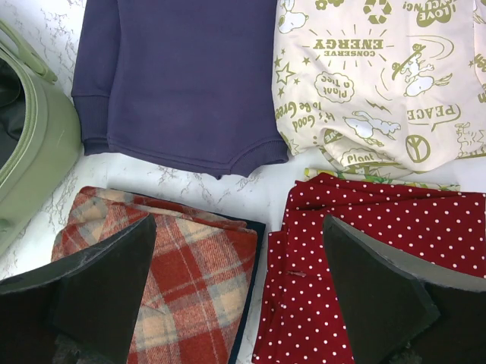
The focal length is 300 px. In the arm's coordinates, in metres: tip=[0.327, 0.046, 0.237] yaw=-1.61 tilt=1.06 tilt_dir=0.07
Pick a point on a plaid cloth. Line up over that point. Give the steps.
Plaid cloth: at (200, 274)
Spot straight below the gripper: (272, 231)
Error right in the picture: about -0.076 m
Error up in the picture: about -0.046 m
Picture right, in the arm's axes = (cos(yaw), sin(yaw)) = (cos(-1.61), sin(-1.61)) = (-0.039, -0.999)
Picture up, in the arm's axes = (-sin(yaw), cos(yaw)) = (0.999, -0.039)
Move = error right * picture right + error up * picture up = -0.076 * (-0.039, -0.999) + (-0.046) * (0.999, -0.039) = (-0.043, 0.078) m
Goal = tip + move = (0.327, 0.046) + (-0.043, 0.078) = (0.284, 0.124) m
Distance to move = sqrt((-0.043)^2 + 0.078^2) = 0.089 m
Lined up before moving (within 0.02 m)? 0.089 >= 0.02, so no
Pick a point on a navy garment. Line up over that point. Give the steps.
Navy garment: at (172, 85)
Spot straight below the gripper: (272, 231)
Error right in the picture: about -0.129 m
Error up in the picture: about 0.195 m
Picture right, in the arm's axes = (cos(yaw), sin(yaw)) = (cos(-1.61), sin(-1.61)) = (-0.039, -0.999)
Picture up, in the arm's axes = (-sin(yaw), cos(yaw)) = (0.999, -0.039)
Move = error right * picture right + error up * picture up = -0.129 * (-0.039, -0.999) + 0.195 * (0.999, -0.039) = (0.200, 0.121) m
Goal = tip + move = (0.327, 0.046) + (0.200, 0.121) = (0.527, 0.167) m
Distance to move = sqrt(0.200^2 + 0.121^2) = 0.234 m
Lined up before moving (within 0.02 m)? 0.234 >= 0.02, so no
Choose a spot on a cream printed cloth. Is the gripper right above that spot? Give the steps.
Cream printed cloth: at (380, 79)
Spot straight below the gripper: (272, 231)
Error right in the picture: about 0.122 m
Error up in the picture: about 0.156 m
Picture right, in the arm's axes = (cos(yaw), sin(yaw)) = (cos(-1.61), sin(-1.61)) = (-0.039, -0.999)
Picture up, in the arm's axes = (-sin(yaw), cos(yaw)) = (0.999, -0.039)
Move = error right * picture right + error up * picture up = 0.122 * (-0.039, -0.999) + 0.156 * (0.999, -0.039) = (0.151, -0.128) m
Goal = tip + move = (0.327, 0.046) + (0.151, -0.128) = (0.478, -0.082) m
Distance to move = sqrt(0.151^2 + (-0.128)^2) = 0.198 m
Lined up (within 0.02 m)? 0.198 >= 0.02, so no
